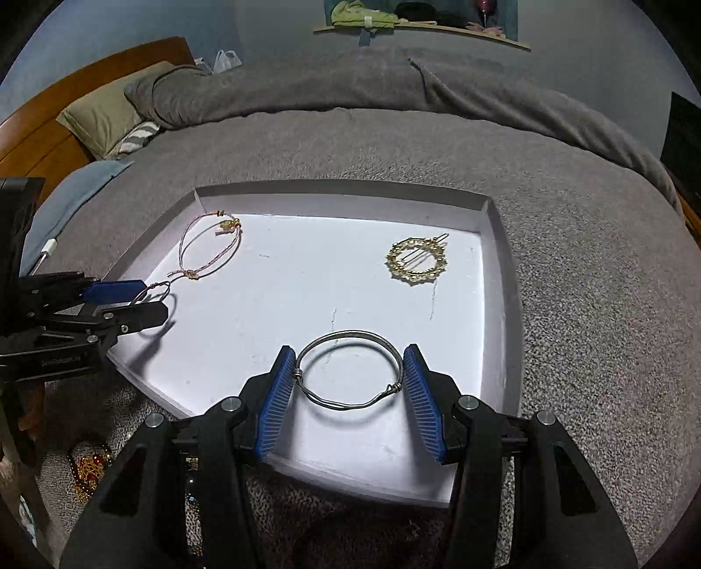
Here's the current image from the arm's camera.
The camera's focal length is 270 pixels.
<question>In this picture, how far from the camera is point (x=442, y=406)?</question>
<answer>Around 0.075 m</answer>
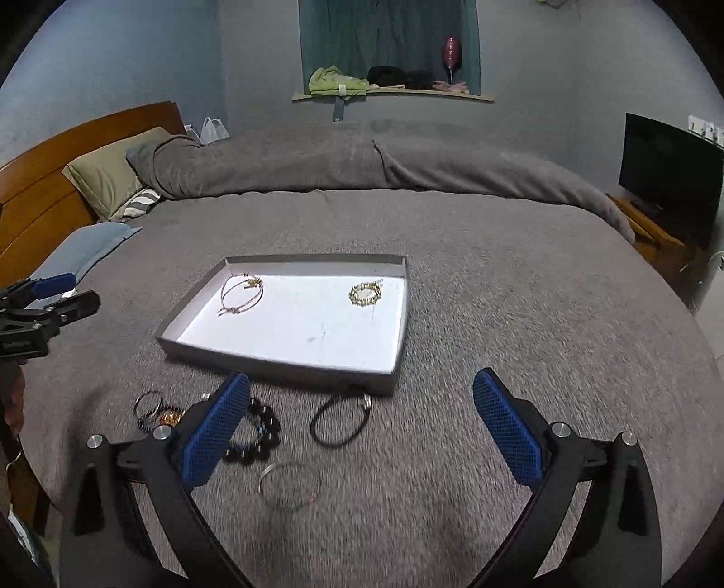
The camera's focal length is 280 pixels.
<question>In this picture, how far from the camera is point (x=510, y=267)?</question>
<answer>Around 0.384 m</answer>
